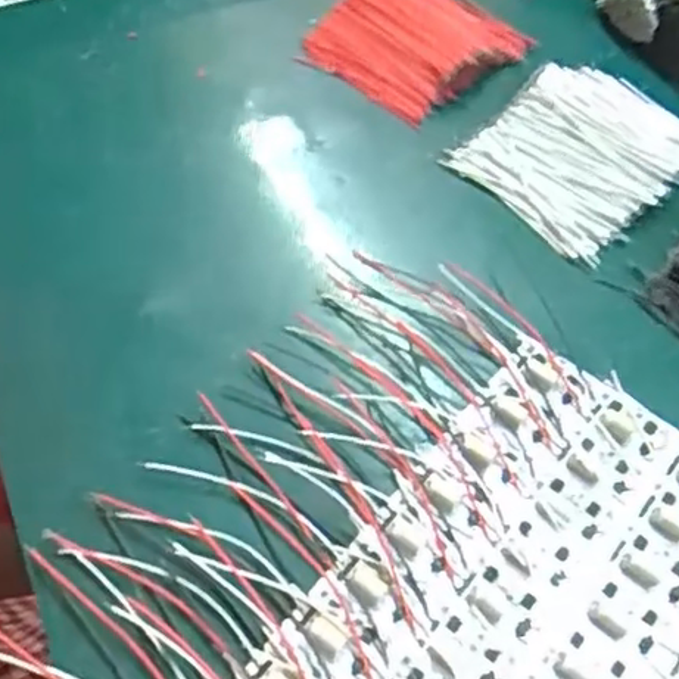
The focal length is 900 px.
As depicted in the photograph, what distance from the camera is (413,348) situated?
0.373 meters

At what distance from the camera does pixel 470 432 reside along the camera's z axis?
0.351 metres

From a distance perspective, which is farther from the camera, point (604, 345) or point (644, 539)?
point (604, 345)

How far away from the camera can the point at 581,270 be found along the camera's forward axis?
1.318ft

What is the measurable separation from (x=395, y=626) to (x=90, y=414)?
13.9 cm

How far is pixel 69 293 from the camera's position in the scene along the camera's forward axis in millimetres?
382

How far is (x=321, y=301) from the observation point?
1.261 ft

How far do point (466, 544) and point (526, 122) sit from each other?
21.3 cm

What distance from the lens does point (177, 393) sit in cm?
35.3

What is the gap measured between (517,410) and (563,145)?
0.144 m

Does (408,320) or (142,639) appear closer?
(142,639)

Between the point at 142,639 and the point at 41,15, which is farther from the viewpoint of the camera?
the point at 41,15

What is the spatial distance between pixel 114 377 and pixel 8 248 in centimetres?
8.7

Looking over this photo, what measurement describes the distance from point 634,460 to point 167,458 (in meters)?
0.178

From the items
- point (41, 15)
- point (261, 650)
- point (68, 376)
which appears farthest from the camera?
point (41, 15)

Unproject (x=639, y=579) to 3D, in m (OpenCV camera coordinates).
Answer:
(0.106, 0.085, 0.321)

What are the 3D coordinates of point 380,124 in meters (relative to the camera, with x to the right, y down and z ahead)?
(0.021, -0.108, 0.449)

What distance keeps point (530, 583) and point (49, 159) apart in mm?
290

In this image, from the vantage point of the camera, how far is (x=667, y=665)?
12.00 inches

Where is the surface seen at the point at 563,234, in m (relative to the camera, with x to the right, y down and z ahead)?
(0.103, -0.048, 0.412)

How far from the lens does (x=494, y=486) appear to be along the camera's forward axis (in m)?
0.339

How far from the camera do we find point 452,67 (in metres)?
0.455

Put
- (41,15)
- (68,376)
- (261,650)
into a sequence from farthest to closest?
(41,15), (68,376), (261,650)
